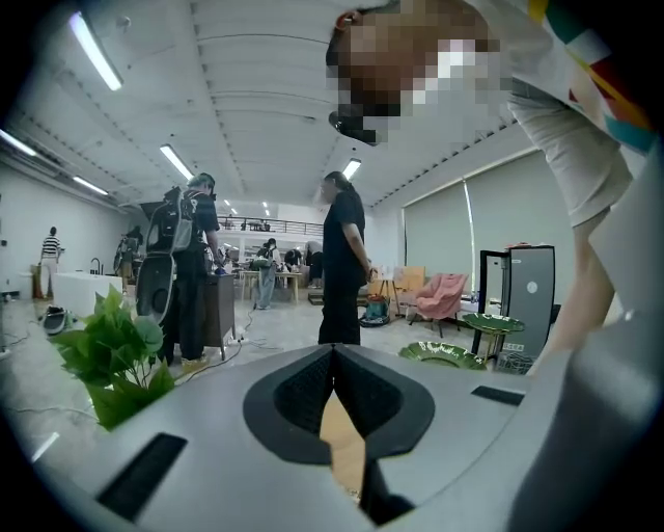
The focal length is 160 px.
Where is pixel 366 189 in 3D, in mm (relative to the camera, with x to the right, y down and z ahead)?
(910, -1995, 3703)

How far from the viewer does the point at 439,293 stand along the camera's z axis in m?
2.30

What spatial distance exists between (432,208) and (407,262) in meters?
1.43

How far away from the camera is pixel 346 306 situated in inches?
44.84

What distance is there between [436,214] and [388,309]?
2.22m

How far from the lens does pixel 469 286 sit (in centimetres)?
223.5

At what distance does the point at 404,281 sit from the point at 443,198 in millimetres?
1940

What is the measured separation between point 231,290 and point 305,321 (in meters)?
1.36

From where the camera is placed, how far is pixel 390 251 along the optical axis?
4.09 m

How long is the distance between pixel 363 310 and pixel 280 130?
3.58 metres

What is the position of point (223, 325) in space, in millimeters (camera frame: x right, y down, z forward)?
(-960, 518, 1197)

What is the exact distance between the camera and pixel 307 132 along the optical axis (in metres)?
1.95

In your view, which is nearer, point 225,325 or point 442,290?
point 225,325

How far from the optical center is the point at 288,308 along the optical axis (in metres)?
3.27

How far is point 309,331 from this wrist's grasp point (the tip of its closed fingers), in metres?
2.14

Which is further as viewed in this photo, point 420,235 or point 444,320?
point 420,235

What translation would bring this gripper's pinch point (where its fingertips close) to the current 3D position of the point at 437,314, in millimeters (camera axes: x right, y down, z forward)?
(1498, 606, 1821)

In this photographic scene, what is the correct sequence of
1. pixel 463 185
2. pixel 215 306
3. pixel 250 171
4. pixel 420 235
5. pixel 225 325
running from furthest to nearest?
pixel 420 235 → pixel 250 171 → pixel 463 185 → pixel 225 325 → pixel 215 306

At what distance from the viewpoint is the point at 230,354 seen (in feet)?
4.01

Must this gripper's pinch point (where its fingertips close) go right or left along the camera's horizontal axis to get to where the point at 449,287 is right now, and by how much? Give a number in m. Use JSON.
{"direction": "right", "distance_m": 1.893}

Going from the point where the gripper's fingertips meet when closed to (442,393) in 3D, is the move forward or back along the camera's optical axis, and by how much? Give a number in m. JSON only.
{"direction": "back", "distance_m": 0.069}

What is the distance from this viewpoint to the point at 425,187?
9.181 feet

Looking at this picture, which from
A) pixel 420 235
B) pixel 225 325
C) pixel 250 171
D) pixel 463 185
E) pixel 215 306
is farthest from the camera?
pixel 420 235

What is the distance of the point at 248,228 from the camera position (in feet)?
15.46

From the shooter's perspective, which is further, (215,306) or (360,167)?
(360,167)

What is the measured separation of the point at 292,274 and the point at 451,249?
340.2 centimetres

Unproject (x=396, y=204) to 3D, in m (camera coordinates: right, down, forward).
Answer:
(1.688, -1.636, 3.692)
